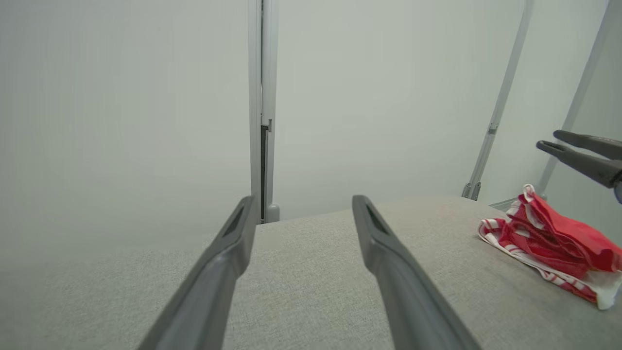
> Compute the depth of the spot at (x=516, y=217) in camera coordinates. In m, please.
The spot at (x=516, y=217) sits about 0.362 m away.
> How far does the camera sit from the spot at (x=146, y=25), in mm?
471 mm from the camera.
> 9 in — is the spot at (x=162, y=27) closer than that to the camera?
no
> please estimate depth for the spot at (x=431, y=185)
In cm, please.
The depth is 103.7 cm.
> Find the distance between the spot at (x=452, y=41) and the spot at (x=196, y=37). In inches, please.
31.6 in
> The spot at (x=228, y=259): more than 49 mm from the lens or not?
yes
